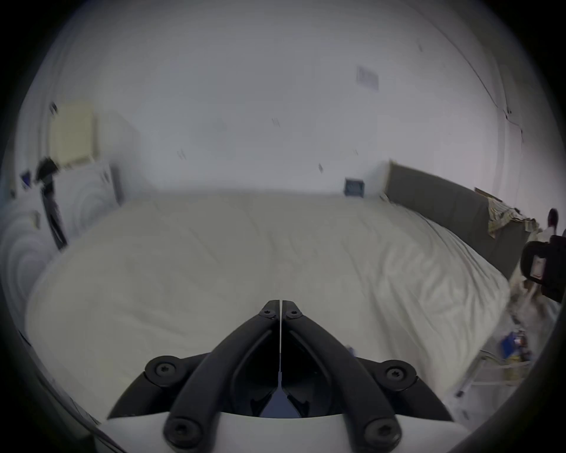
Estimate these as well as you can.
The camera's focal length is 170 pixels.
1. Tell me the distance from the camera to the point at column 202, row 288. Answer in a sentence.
Measured from the camera, the point at column 202, row 288 is 13.4 inches away.
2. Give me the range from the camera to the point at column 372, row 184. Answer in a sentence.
Along the camera's viewing axis, the point at column 372, row 184 is 49.0 inches out.
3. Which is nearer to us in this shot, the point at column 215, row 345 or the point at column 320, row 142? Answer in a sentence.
Between the point at column 320, row 142 and the point at column 215, row 345, the nearer to the camera turns out to be the point at column 215, row 345.
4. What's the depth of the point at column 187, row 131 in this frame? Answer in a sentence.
The image puts the point at column 187, row 131 at a depth of 34.5 inches.
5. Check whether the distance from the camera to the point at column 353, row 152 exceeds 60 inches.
No
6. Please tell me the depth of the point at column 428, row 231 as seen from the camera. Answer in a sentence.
The z-distance from the camera to the point at column 428, row 231 is 25.9 inches.
